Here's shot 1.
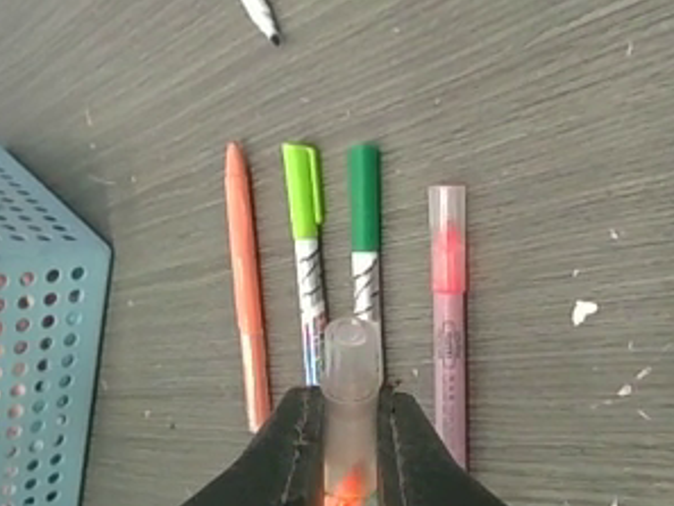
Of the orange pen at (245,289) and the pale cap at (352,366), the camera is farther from the orange pen.
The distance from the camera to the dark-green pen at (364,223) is 35.1 centimeters.
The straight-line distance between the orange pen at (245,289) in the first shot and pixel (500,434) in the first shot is 15.2 centimeters.
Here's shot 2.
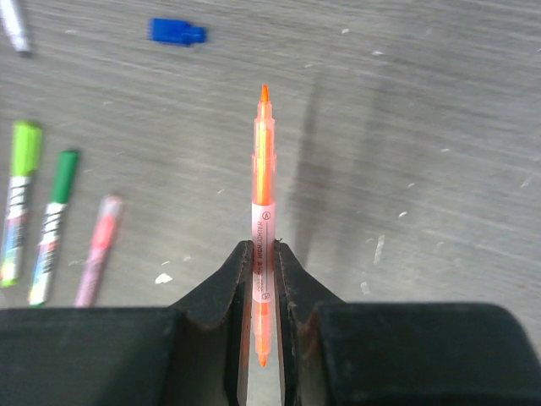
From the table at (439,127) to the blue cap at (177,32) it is 15.9 centimeters.
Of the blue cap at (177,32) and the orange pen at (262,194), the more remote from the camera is the blue cap.
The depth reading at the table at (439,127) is 17.8 centimeters.
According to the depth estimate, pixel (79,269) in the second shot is 26.3 centimeters from the camera.
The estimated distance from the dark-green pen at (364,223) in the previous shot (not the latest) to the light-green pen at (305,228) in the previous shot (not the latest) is 3.8 centimeters.
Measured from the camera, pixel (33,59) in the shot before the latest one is 61.4 centimeters away.
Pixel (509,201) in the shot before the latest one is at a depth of 30.5 centimeters.
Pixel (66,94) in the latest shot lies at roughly 23.6 centimeters from the camera.
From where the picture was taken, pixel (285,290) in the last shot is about 8.9 centimeters away.
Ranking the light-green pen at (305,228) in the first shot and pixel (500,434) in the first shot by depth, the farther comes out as the light-green pen at (305,228) in the first shot.
